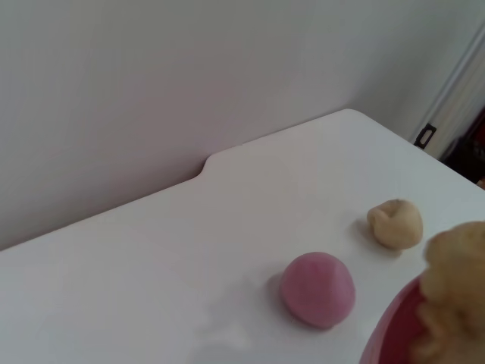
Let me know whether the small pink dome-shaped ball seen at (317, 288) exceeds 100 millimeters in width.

no

